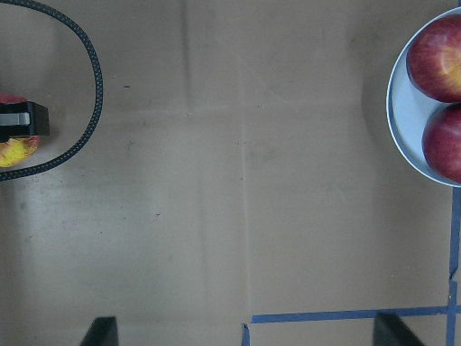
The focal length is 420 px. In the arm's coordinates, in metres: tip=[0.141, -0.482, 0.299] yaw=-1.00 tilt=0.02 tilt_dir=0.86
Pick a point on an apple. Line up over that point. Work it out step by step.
Apple: at (454, 55)
Going straight down, the gripper lands at: (226, 203)
Offset right in the picture: about 0.201 m
Offset up in the picture: about 0.139 m
Picture right, in the arm's axes = (cos(yaw), sin(yaw)) = (cos(-1.00), sin(-1.00)) = (0.540, -0.841)
Picture up, in the arm's axes = (-sin(yaw), cos(yaw)) = (0.841, 0.540)
Move = offset right * picture right + offset up * picture up = 0.201 * (0.540, -0.841) + 0.139 * (0.841, 0.540) = (0.225, -0.094) m
New position = tip + move = (0.141, -0.482) + (0.225, -0.094) = (0.366, -0.576) m
Distance to move = sqrt(0.225^2 + (-0.094)^2) = 0.244 m
Already lined up (within 0.02 m)? 0.244 >= 0.02, so no
